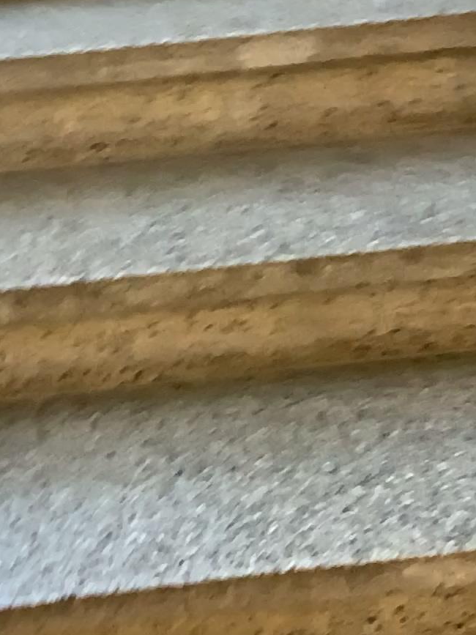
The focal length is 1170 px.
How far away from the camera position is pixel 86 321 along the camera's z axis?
4.33ft

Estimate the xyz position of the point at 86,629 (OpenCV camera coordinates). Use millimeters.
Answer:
(-148, 303, 1143)

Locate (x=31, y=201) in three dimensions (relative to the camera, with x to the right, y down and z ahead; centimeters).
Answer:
(-26, -15, 145)

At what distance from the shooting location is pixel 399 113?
156cm

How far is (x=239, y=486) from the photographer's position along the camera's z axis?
1191 mm

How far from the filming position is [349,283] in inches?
52.4

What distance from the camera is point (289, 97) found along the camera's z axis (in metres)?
1.54

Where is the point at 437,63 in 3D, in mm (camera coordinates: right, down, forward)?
(262, -334, 1541)

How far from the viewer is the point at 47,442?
1272mm

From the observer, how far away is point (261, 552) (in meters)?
1.11

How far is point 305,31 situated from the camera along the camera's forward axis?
1.49 m

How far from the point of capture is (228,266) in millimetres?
1276
